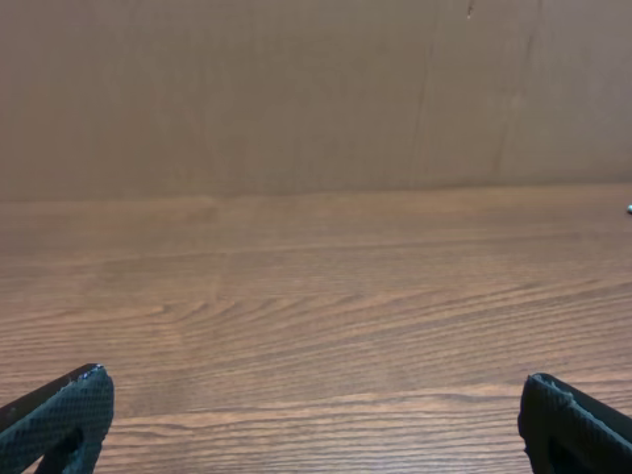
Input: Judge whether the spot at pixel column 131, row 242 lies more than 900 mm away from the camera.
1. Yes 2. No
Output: 2.
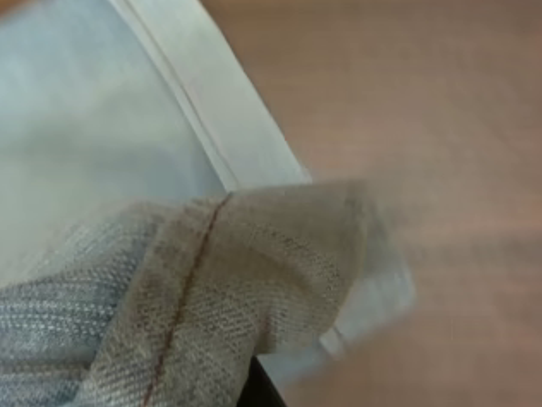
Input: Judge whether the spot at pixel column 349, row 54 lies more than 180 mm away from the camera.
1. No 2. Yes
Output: 2.
